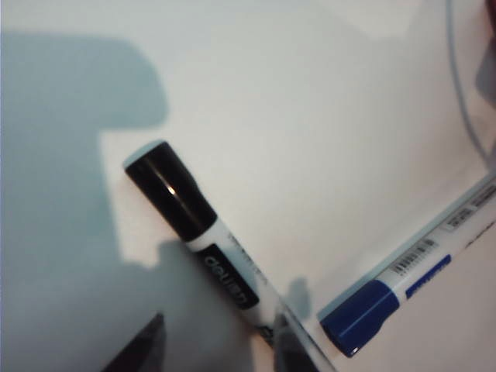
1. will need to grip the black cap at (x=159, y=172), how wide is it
~15 mm.
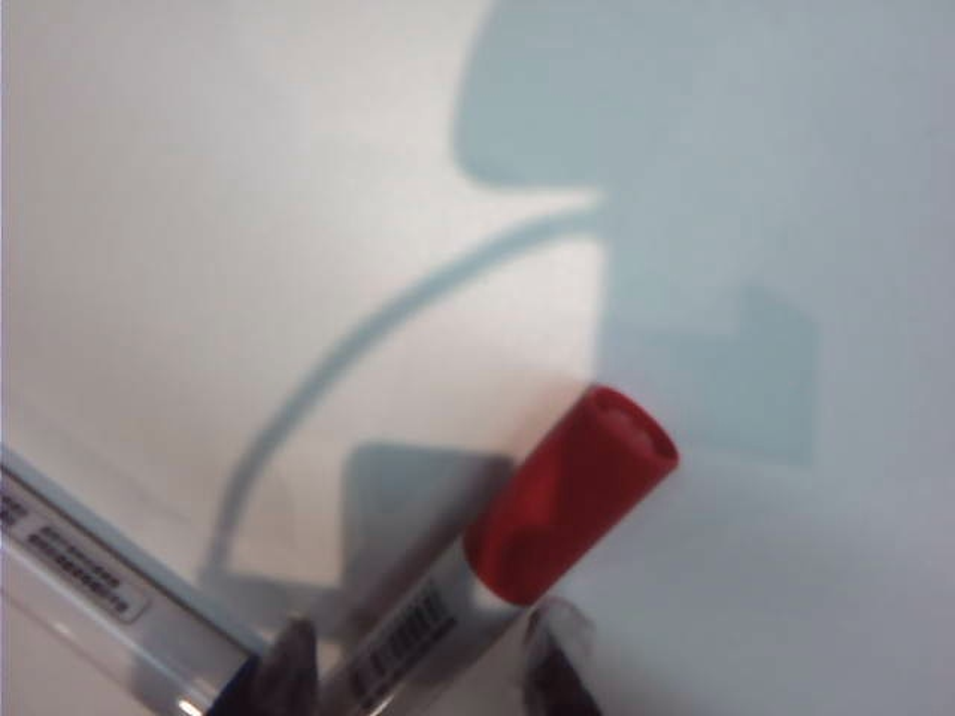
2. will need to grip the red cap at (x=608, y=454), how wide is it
~14 mm.
